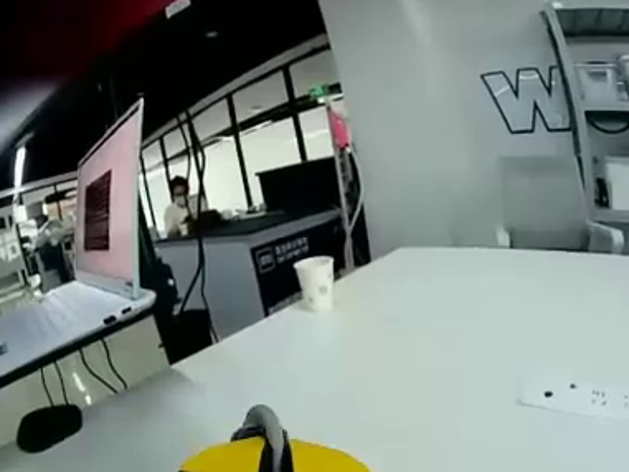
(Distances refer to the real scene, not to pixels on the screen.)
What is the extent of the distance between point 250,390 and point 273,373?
0.139 feet

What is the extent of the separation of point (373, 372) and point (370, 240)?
93.70 inches

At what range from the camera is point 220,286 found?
7.561 ft

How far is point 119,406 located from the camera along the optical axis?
35.5 cm

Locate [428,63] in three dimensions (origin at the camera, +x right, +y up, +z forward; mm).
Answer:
(826, 1229, 2158)

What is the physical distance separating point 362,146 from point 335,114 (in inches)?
12.47

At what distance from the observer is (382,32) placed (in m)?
2.260

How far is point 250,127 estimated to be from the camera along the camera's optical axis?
4.211 metres

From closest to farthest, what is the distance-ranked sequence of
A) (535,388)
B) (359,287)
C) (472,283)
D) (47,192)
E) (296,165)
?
1. (535,388)
2. (472,283)
3. (359,287)
4. (296,165)
5. (47,192)

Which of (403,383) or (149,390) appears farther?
(149,390)

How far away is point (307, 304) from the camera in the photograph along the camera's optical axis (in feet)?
2.054

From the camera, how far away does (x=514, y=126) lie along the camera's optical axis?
6.759 feet

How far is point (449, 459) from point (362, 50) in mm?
2714

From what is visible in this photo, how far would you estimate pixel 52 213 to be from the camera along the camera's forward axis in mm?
4456

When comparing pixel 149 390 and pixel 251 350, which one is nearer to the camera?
pixel 149 390

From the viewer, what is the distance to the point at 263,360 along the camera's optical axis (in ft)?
1.477

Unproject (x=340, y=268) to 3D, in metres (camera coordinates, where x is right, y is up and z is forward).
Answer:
(0.207, -0.248, 2.704)

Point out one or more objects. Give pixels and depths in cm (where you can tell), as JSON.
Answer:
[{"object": "power strip", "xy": [628, 403]}, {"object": "paper cup", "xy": [314, 281], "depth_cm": 60.9}, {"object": "open laptop", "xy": [76, 297]}, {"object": "black mouse", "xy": [50, 428], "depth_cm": 27.6}, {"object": "white table", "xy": [464, 347], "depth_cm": 39.8}]
